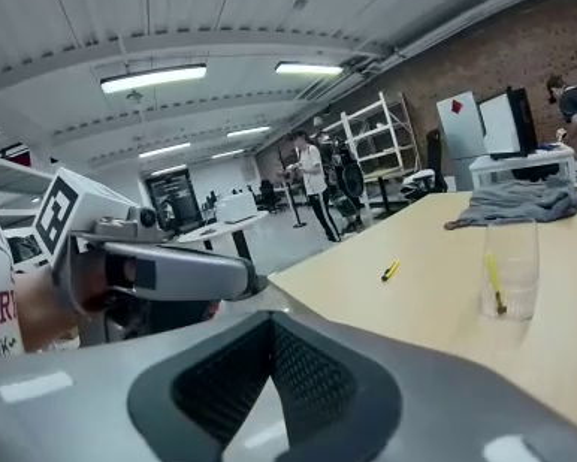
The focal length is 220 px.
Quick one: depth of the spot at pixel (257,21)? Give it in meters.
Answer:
2.037 meters.
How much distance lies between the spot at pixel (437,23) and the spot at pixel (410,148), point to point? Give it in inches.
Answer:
91.1 inches.
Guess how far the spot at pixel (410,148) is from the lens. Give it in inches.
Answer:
152.3 inches.
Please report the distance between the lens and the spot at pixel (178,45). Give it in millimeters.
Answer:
1835 millimeters.
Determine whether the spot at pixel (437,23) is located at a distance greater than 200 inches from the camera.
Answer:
Nope.
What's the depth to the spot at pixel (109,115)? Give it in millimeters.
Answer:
2985 millimeters.
